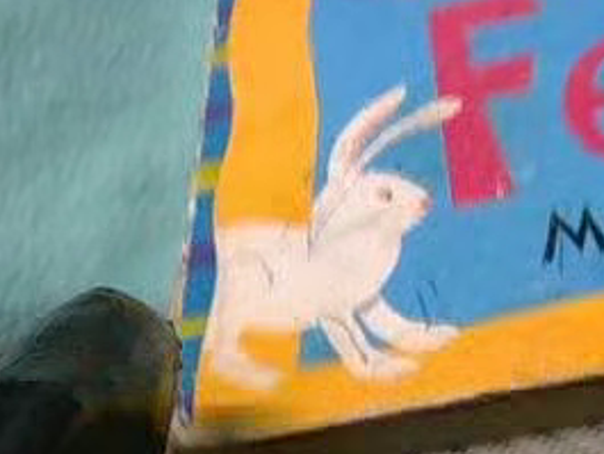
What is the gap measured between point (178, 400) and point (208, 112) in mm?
52

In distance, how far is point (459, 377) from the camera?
0.102 metres

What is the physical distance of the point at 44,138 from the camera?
0.518ft

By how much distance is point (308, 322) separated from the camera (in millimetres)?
115

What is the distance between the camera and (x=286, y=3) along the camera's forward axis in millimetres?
160

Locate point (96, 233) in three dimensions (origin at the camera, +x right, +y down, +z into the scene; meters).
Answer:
(-0.031, 0.001, 0.145)

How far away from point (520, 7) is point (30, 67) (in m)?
0.085

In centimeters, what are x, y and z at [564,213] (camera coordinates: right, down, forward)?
(3.2, -0.2, 11.0)

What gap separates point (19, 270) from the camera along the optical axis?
14.3 cm

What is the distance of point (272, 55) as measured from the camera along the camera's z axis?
0.152 meters

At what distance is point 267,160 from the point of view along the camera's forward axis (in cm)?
13.7

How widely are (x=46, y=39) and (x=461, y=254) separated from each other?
0.316ft

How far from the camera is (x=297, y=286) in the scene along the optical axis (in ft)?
0.393

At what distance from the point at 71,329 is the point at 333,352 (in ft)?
0.110

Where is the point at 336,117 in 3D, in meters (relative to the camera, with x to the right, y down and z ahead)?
(0.005, -0.016, 0.138)

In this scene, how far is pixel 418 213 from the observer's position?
0.120 meters

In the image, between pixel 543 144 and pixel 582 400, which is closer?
pixel 582 400

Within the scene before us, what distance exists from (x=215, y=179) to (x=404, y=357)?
0.045m
